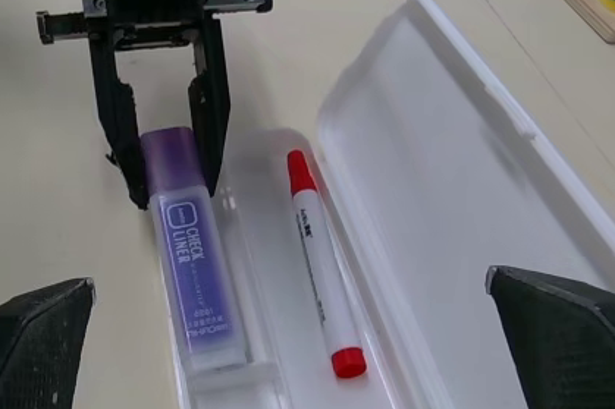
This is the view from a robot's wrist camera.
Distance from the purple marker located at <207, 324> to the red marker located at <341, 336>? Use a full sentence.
The vector from the red marker located at <341, 336> to the purple marker located at <207, 324> has a length of 5.7 centimetres.
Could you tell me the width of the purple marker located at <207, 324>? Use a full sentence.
Side to side, the width of the purple marker located at <207, 324> is about 2.5 centimetres.
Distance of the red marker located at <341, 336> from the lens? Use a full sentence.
In this image, the depth of the red marker located at <341, 336> is roughly 24.1 centimetres.
